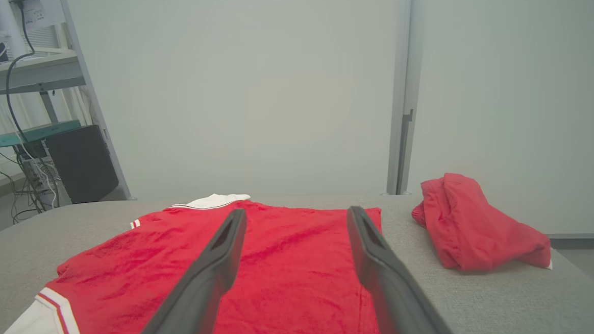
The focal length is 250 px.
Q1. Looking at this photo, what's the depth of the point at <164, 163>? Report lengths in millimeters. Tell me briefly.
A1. Roughly 906 mm from the viewpoint.

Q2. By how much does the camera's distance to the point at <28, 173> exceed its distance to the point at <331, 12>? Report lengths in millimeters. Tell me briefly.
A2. 623 mm, approximately.

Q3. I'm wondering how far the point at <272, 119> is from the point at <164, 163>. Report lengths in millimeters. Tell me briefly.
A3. About 435 mm.

